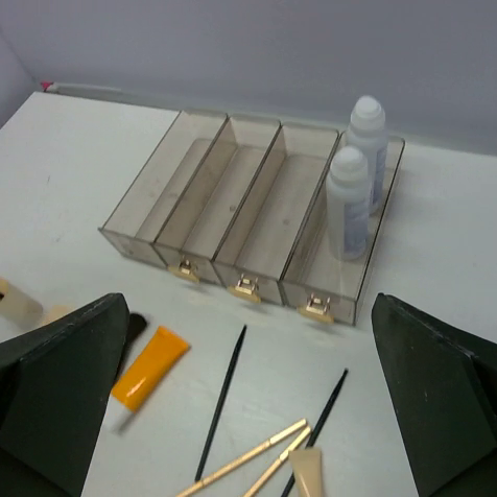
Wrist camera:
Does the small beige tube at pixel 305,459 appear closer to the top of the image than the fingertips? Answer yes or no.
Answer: No.
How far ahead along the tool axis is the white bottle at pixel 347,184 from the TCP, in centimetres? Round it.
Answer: 21 centimetres.
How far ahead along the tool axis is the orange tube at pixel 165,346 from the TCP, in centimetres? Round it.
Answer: 13 centimetres.
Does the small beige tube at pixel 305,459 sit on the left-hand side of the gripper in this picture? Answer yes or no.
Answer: No
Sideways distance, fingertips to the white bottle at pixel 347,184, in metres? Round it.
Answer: Estimate: 0.09 metres to the right.
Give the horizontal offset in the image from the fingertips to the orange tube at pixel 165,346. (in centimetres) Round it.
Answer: Just about 9 centimetres to the left.
